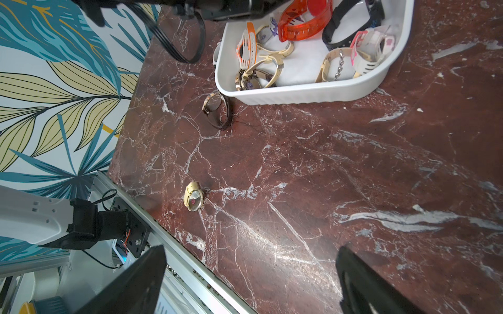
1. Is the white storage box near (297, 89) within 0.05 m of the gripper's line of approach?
No
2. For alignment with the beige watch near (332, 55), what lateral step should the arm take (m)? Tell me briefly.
Close to 0.118 m right.
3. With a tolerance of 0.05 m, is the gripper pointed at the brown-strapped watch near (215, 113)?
No
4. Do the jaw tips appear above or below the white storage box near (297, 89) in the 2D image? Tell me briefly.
The jaw tips appear below the white storage box near (297, 89) in the 2D image.
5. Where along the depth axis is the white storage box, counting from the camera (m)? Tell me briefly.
It's roughly 0.206 m from the lens.
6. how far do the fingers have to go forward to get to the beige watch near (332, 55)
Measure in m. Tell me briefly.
Around 0.217 m to go.
